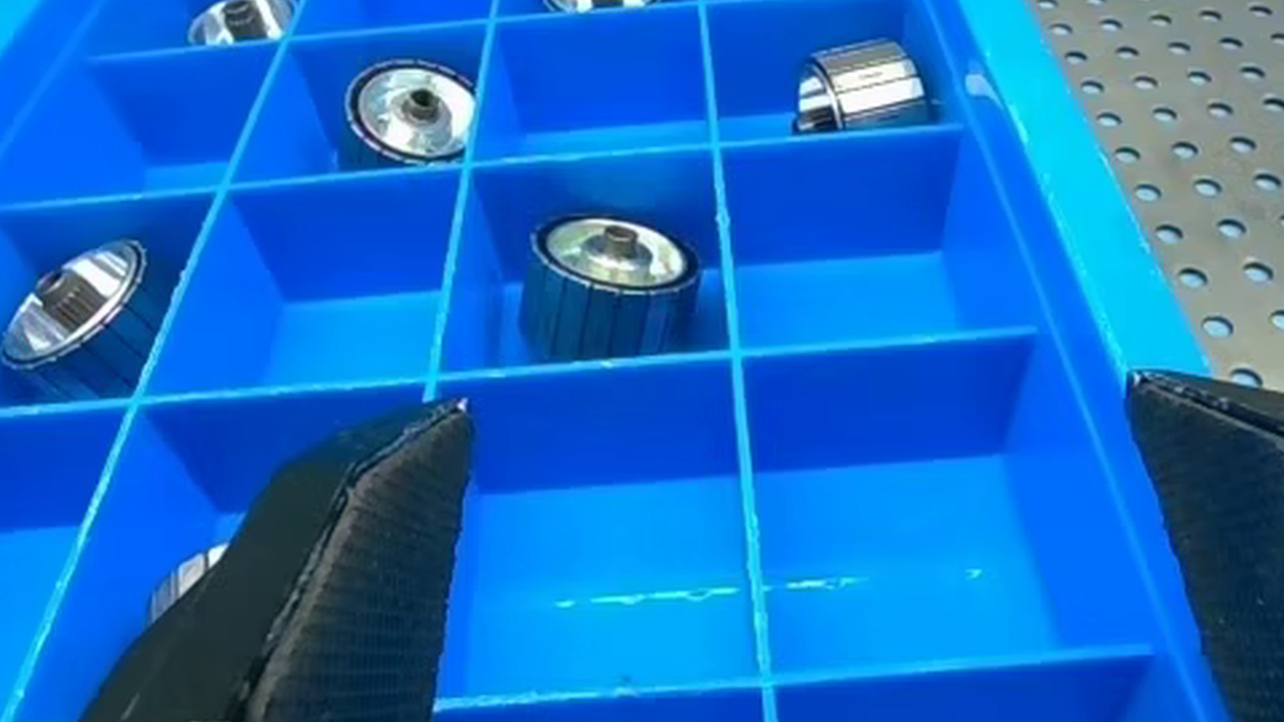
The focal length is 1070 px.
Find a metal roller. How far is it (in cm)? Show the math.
Location: (611, 284)
Opposite edges: (525, 288), (696, 288)
Size in the image = 696 - 525 = 171 px
True size ≈ 3.4 cm
Depth = focal length * true size / size in the image = 1070 * 3.4 / 171 = 21.3 cm
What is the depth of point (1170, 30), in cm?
32.5
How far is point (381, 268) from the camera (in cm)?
24.6
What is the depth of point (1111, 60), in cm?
31.6
